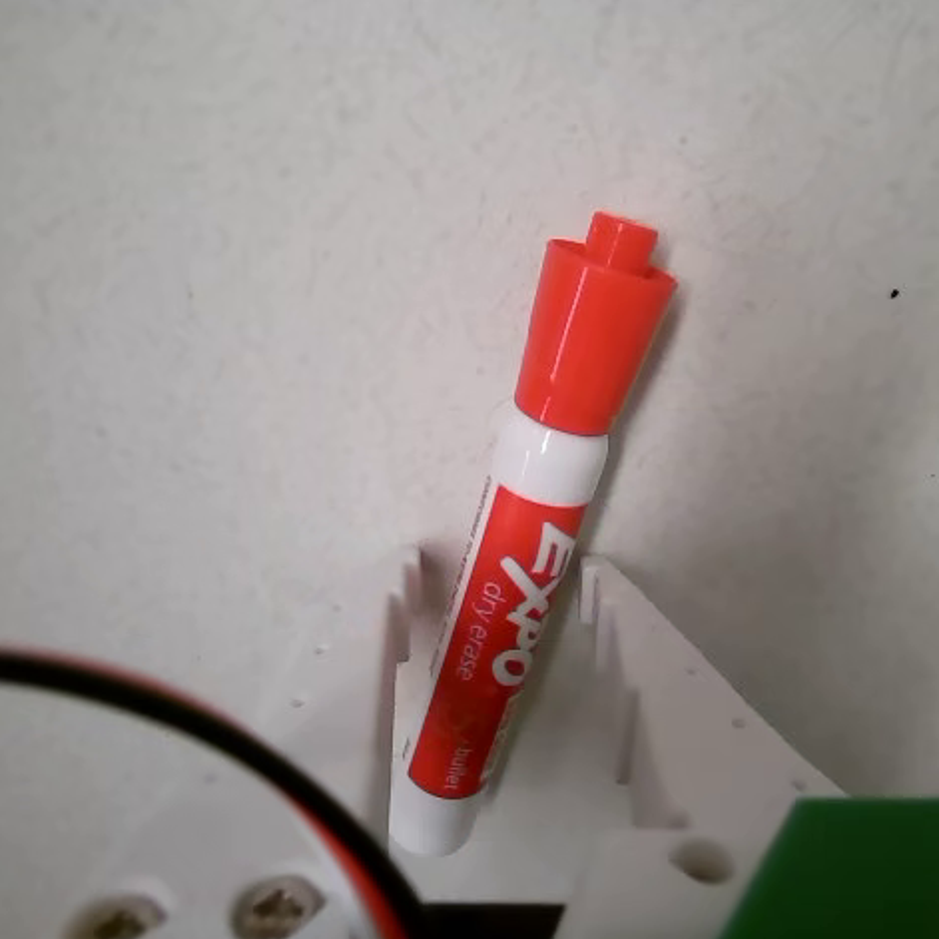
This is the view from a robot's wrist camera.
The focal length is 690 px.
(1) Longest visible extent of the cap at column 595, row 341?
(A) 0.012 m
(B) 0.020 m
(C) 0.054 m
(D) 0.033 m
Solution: (D)
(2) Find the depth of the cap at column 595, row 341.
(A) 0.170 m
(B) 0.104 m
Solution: (B)
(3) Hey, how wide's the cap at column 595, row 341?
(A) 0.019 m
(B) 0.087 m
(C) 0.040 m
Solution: (A)
